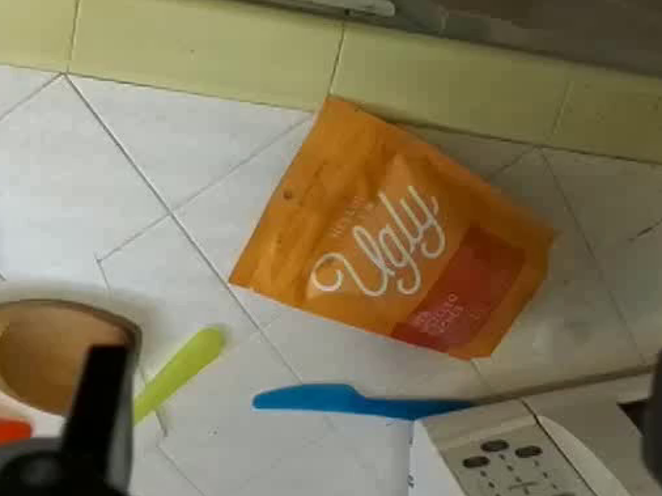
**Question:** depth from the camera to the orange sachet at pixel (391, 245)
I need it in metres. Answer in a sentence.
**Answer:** From where the picture was taken, the orange sachet at pixel (391, 245) is about 0.605 metres away.

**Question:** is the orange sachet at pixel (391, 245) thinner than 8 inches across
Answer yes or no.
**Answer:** Yes

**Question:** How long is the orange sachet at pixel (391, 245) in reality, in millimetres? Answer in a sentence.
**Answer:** Measured end to end, the orange sachet at pixel (391, 245) is approximately 176 millimetres.

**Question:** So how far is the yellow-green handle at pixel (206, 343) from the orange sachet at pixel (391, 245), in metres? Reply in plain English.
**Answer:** Straight-line distance, the yellow-green handle at pixel (206, 343) to the orange sachet at pixel (391, 245): 0.138 metres.

